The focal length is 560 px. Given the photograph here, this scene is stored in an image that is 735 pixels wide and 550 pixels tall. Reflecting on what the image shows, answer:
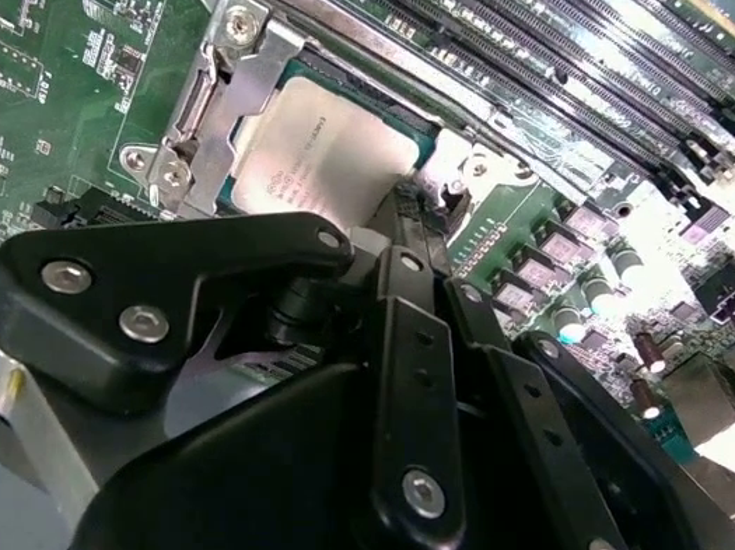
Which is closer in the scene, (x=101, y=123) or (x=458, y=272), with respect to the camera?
(x=101, y=123)

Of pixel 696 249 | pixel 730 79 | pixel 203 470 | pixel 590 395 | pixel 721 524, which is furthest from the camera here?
pixel 696 249

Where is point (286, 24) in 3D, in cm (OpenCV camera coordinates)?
(-1.9, -5.9, 12.8)

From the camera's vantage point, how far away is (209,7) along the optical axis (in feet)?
0.427

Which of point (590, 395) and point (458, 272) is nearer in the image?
point (590, 395)

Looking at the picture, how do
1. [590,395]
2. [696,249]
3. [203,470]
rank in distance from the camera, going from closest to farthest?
[203,470] < [590,395] < [696,249]

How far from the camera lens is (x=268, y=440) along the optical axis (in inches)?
2.73

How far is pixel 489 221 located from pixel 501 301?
1.00 inches

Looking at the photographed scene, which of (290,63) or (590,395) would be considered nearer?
(590,395)

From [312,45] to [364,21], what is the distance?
1.3cm

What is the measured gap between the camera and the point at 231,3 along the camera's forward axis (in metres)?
0.127

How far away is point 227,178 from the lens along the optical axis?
15.1cm

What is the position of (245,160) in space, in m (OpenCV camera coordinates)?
(-0.032, -0.031, 0.147)

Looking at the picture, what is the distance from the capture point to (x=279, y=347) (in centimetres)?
10.9

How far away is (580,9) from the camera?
0.125 m

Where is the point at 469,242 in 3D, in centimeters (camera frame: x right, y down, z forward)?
(3.0, -1.0, 16.6)

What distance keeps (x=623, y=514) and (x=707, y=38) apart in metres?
0.106

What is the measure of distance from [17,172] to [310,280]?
0.113 metres

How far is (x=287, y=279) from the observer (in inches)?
4.11

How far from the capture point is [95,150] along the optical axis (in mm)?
156

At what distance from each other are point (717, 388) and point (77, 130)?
20.6 centimetres

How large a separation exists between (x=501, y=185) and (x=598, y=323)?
61 mm

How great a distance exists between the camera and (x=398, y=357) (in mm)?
84
